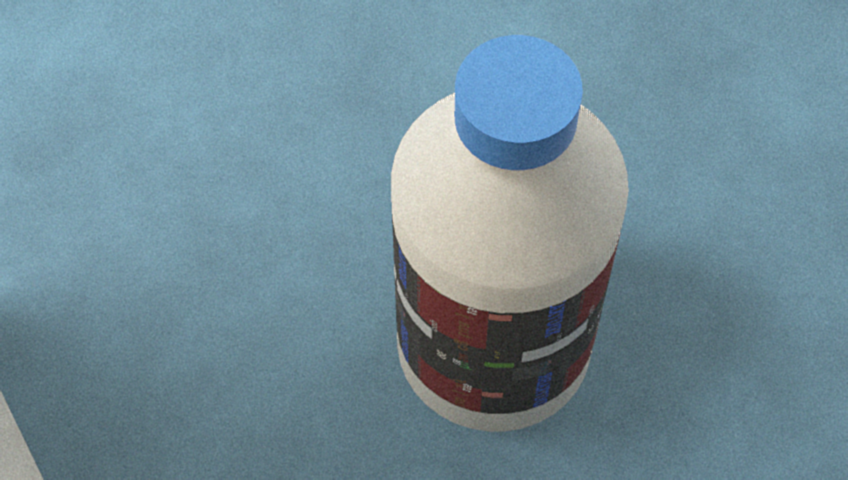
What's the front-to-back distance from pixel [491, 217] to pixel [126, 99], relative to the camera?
6.2 inches.
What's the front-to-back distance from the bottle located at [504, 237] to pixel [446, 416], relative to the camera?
3.9 inches.
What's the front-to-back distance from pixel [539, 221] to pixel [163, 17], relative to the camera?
6.8 inches.
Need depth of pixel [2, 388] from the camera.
19.3 inches.
